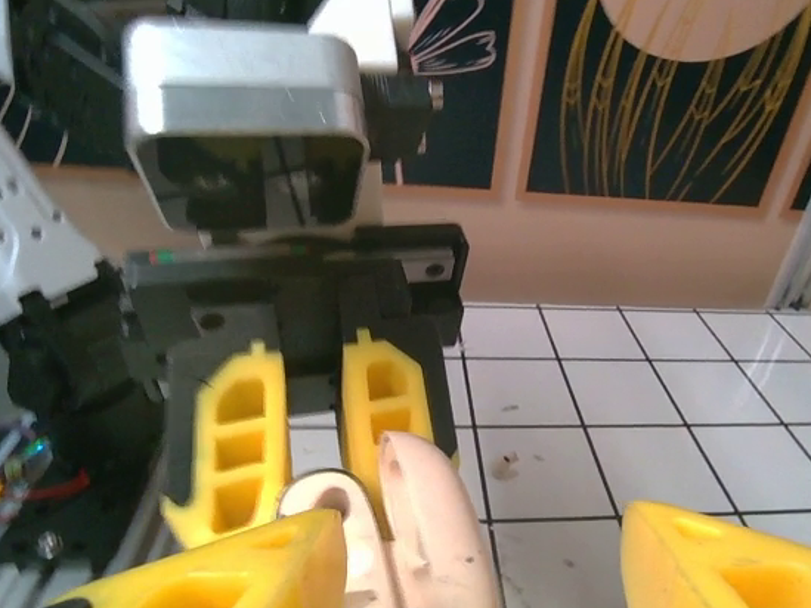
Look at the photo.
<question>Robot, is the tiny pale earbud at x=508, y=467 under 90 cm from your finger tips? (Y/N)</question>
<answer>Y</answer>
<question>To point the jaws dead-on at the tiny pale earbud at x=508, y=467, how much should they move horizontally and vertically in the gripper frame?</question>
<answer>3.0 cm right / 24.8 cm down</answer>
